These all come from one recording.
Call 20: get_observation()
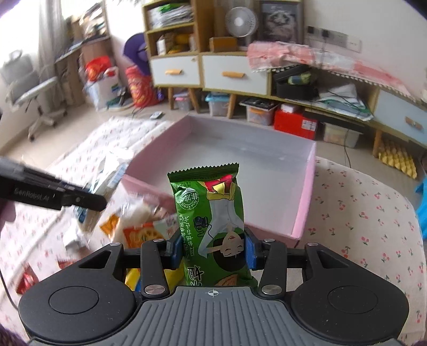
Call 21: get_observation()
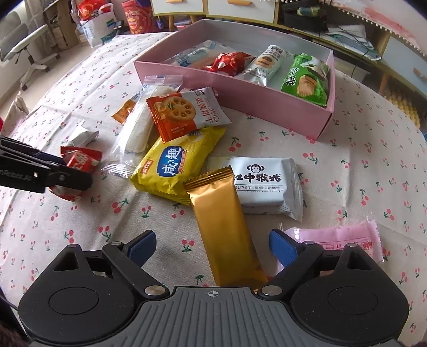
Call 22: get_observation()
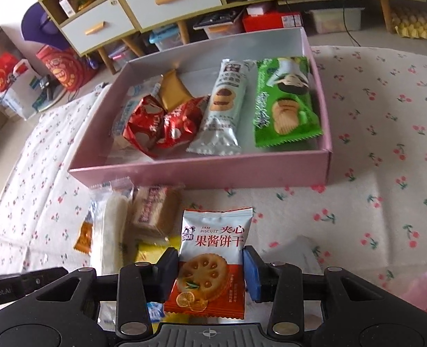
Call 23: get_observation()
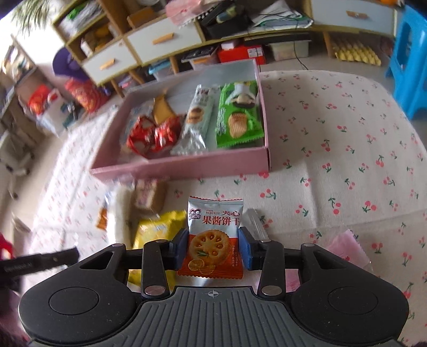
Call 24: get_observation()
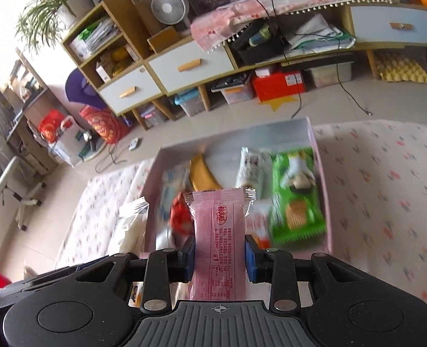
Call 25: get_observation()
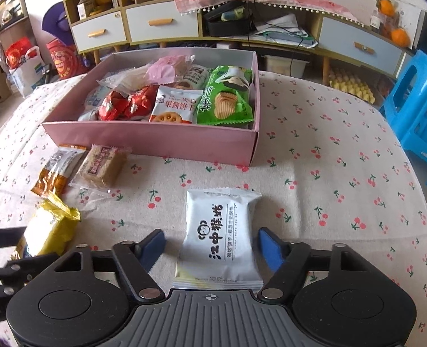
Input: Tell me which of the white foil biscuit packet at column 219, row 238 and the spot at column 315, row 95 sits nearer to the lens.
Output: white foil biscuit packet at column 219, row 238
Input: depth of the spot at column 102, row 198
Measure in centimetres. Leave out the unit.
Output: 18
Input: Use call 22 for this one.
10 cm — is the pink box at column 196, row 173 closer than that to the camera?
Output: no
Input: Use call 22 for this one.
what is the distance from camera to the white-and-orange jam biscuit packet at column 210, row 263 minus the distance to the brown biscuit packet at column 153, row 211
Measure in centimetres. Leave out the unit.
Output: -9
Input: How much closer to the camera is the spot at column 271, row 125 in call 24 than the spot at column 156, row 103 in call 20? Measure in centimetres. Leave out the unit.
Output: 110
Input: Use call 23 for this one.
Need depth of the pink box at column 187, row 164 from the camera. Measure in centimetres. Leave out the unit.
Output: 22
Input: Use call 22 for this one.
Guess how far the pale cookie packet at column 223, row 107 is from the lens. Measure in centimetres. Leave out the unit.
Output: 24
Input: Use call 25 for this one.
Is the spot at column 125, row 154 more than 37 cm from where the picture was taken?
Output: no
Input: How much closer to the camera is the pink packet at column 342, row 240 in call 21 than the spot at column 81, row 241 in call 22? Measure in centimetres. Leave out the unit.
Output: 11
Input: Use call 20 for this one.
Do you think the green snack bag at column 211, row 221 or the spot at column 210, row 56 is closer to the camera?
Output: green snack bag at column 211, row 221
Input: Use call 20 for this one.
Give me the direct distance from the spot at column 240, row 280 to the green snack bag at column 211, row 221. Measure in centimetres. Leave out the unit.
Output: 4
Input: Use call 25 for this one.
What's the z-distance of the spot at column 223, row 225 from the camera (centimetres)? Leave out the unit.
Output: 13
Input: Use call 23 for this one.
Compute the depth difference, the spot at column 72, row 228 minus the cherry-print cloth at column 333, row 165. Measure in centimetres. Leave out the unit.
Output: 8
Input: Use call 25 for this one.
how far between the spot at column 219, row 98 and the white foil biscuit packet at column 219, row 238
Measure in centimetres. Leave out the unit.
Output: 14
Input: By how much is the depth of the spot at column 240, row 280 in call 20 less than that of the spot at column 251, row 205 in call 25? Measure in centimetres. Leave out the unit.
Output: 3
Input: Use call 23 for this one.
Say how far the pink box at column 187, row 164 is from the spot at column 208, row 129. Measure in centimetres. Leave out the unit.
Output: 7
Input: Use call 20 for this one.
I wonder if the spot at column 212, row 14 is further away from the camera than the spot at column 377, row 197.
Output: yes
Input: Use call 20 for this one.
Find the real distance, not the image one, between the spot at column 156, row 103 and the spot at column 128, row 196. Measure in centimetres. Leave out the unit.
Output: 133
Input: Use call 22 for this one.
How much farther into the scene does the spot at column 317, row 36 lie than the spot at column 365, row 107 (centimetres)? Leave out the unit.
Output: 63
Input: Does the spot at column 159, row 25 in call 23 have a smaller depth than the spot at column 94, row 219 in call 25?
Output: no
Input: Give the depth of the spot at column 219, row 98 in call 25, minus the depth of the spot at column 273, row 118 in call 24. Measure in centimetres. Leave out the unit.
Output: -69
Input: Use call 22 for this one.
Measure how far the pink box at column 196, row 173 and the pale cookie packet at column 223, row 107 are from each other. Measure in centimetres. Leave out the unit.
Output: 7
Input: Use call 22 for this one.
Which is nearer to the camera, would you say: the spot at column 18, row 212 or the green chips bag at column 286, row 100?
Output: green chips bag at column 286, row 100
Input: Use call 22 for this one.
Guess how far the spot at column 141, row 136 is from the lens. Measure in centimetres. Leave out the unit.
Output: 26
